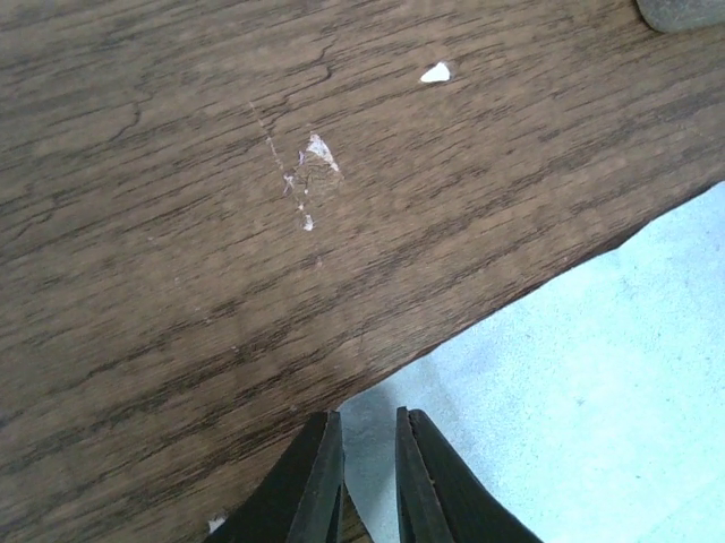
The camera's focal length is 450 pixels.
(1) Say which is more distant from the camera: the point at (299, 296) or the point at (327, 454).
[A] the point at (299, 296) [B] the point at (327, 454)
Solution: [A]
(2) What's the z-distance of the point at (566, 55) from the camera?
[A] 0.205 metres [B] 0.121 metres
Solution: [B]
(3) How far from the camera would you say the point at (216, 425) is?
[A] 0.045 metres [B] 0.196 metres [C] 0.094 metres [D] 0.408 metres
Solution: [C]
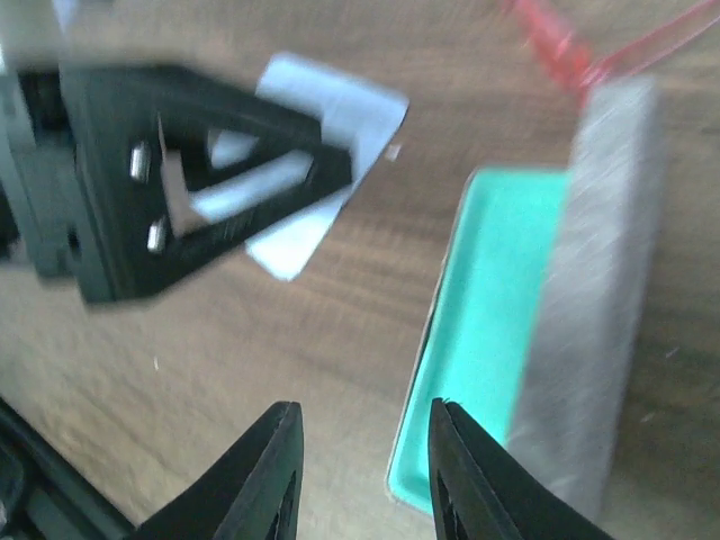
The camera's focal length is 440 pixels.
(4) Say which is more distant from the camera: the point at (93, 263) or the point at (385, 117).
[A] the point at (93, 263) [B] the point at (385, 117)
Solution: [B]
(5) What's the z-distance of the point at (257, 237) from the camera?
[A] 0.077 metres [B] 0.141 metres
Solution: [B]
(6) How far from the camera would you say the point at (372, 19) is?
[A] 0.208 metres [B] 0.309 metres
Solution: [B]
